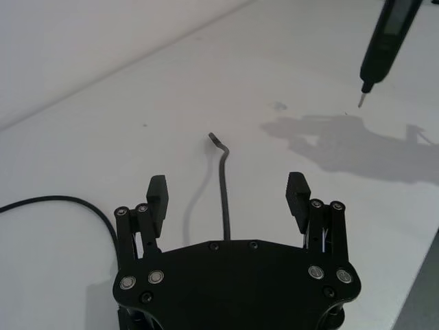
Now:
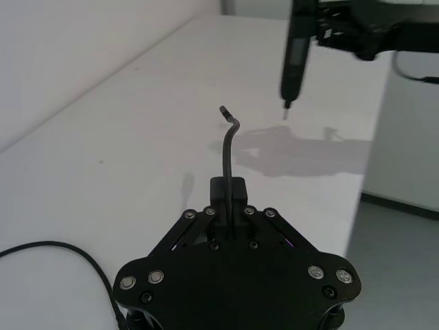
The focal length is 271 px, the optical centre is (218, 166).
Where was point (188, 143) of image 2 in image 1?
[241, 120]
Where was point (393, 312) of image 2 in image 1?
out of view
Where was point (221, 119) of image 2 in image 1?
[281, 101]
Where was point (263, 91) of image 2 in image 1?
[334, 77]
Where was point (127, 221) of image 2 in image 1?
hidden
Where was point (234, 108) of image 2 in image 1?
[299, 91]
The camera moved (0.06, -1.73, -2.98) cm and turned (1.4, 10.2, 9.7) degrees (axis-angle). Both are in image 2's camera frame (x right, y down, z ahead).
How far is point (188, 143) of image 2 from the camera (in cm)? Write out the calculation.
Same point in image 1: (241, 120)
Lens distortion: small
Corrected for the turn = (241, 120) rotated by (-1.4, -10.2, -9.7) degrees = (185, 128)
Parallax in y = 128 - 143 = -15 px
Pixels from centre = 128 - 166 = -38 px
Depth = (focal length * move down - pixels from centre * move ahead) / parallax = (271 * (-1.73) - (-38) * (-2.98)) / (-15) = (-468.83 - 113.24) / (-15) = -582.07 / (-15) = 38.8 cm
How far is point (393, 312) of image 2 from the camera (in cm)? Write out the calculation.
Same point in image 1: out of view, so can't triangulate
Depth by eye: about 79.1 cm
